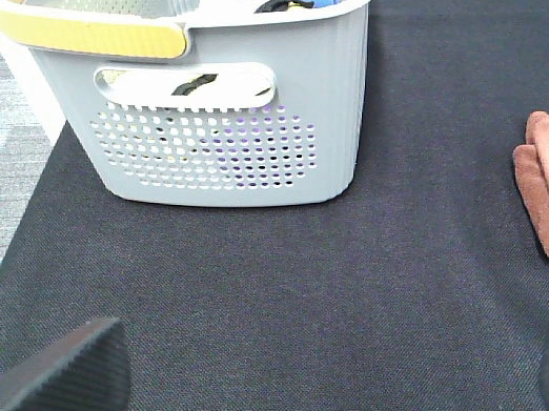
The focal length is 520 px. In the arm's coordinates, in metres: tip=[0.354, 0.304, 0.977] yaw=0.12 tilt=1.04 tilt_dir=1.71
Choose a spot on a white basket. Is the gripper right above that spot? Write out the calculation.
White basket: pixel (271, 139)
Going straight down, the gripper lands: below the image
Offset right in the image ≈ -0.047 m
Offset up in the image ≈ 0.231 m
Image right, in the arm's axes = (cos(yaw), sin(yaw)) = (cos(0.12), sin(0.12)) = (0.993, 0.120)
Image up, in the arm's axes = (-sin(yaw), cos(yaw)) = (-0.120, 0.993)
Move = offset right * image right + offset up * image up = -0.047 * (0.993, 0.120) + 0.231 * (-0.120, 0.993) = (-0.074, 0.224) m
Goal = tip + move = (0.354, 0.304) + (-0.074, 0.224) = (0.280, 0.528) m
Distance to move = sqrt((-0.074)^2 + 0.224^2) = 0.236 m
Lined up (within 0.02 m)? 0.236 >= 0.02, so no
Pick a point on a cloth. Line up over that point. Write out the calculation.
Cloth: pixel (347, 343)
Going straight down, the gripper lands: below the image
Offset right in the image ≈ 0.009 m
Offset up in the image ≈ 0.109 m
Image right, in the arm's axes = (cos(yaw), sin(yaw)) = (cos(0.12), sin(0.12)) = (0.993, 0.120)
Image up, in the arm's axes = (-sin(yaw), cos(yaw)) = (-0.120, 0.993)
Move = offset right * image right + offset up * image up = 0.009 * (0.993, 0.120) + 0.109 * (-0.120, 0.993) = (-0.004, 0.109) m
Goal = tip + move = (0.354, 0.304) + (-0.004, 0.109) = (0.350, 0.413) m
Distance to move = sqrt((-0.004)^2 + 0.109^2) = 0.109 m
Lined up already (within 0.02 m)? 0.109 >= 0.02, so no
